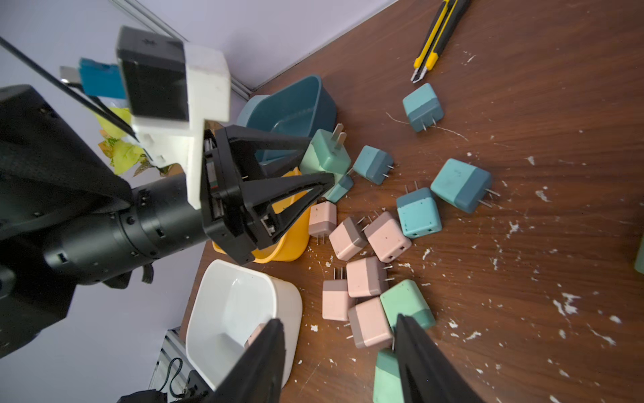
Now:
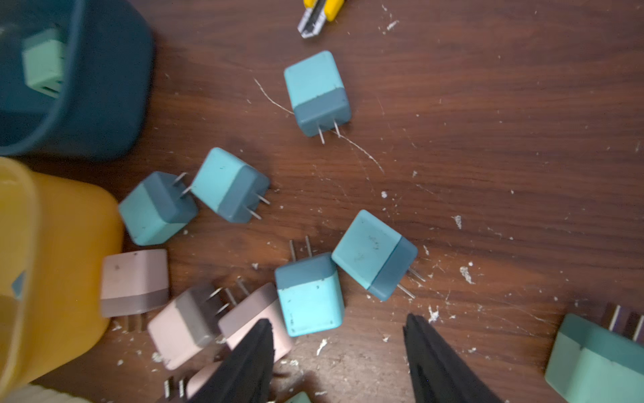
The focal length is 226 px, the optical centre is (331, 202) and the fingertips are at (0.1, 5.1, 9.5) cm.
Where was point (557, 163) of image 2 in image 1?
[625, 102]
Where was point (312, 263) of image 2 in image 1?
[418, 191]
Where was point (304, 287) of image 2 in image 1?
[413, 204]
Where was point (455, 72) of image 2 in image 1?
[522, 68]
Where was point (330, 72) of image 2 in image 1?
[429, 91]
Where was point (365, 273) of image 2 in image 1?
[452, 191]
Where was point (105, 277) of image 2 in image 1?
[311, 214]
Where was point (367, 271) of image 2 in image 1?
[453, 190]
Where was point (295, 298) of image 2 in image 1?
[407, 211]
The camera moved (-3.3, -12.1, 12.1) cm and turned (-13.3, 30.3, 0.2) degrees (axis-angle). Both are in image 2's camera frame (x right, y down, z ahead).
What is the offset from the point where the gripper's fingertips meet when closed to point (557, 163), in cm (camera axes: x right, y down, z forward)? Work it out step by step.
Match in image 1: (625, 102)
Lens distortion: small
With the camera's turn undone = (625, 102) rotated by (13.3, -30.3, -0.2) degrees = (436, 83)
Shift in x = 436 − 557 = -121 px
Pixels from centre = 436 − 331 = 105 px
Depth = (focal length × move right − pixels from centre × move ahead) / shift = (226 × (-3.3) − 105 × 12.1) / (-121) = (-745.8 − 1270.5) / (-121) = -2016.3 / (-121) = 16.7 cm
Right of the camera = (x − centre x) × depth / focal length = (557 − 331) × 16.7 / 226 = 16.7 cm
Down from the camera = (y − centre y) × depth / focal length = (163 − 202) × 16.7 / 226 = -2.9 cm
Offset = (right, down, depth) − fingertips = (16.7, -2.9, 16.7) − (0.1, 5.1, 9.5) = (16.6, -8.0, 7.2) cm
Is that point where the fingertips would close? no
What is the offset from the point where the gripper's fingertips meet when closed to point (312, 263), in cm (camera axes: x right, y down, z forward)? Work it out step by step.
Match in image 1: (418, 191)
Lens distortion: small
With the camera's turn undone = (418, 191) rotated by (13.3, -30.3, -0.2) degrees = (294, 138)
Shift in y = 138 − 263 = -125 px
Pixels from centre = 138 − 202 = -64 px
Depth = (focal length × move down − pixels from centre × move ahead) / shift = (226 × (-12.1) − (-64) × 12.1) / (-125) = (-2734.6 − (-774.4)) / (-125) = -1960.2 / (-125) = 15.7 cm
Right of the camera ≈ -1.3 cm
Down from the camera ≈ 3.9 cm
Offset = (right, down, depth) − fingertips = (-1.3, 3.9, 15.7) − (0.1, 5.1, 9.5) = (-1.4, -1.2, 6.2) cm
Is that point where the fingertips would close? no
